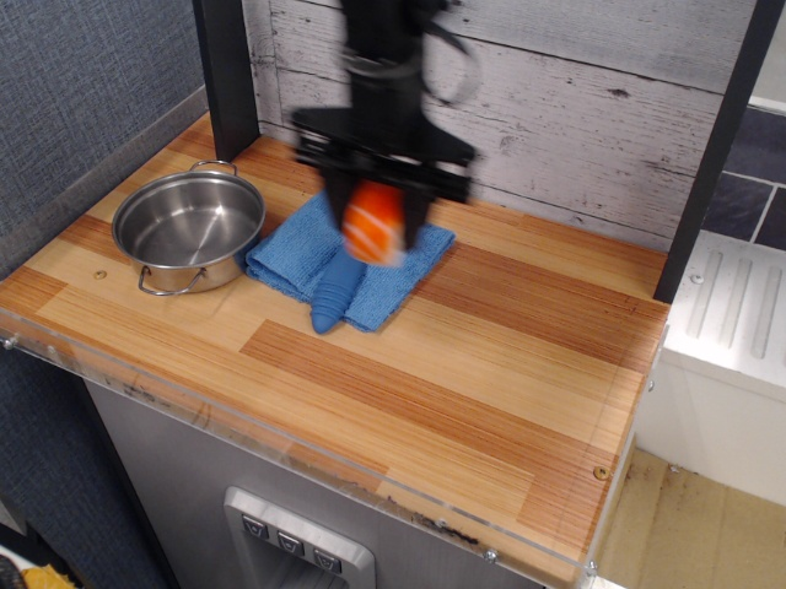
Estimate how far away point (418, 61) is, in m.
0.347
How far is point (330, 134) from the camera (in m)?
0.385
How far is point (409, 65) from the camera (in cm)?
34.5
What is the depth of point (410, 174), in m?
0.391
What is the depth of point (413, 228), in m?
0.406
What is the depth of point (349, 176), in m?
0.399
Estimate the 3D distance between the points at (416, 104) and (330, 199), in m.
0.071
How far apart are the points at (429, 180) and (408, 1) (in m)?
0.091
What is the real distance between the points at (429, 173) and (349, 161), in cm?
4.5
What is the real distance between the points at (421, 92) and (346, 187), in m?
0.065
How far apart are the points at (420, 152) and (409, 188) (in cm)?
2.0
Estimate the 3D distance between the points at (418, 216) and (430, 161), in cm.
3.0
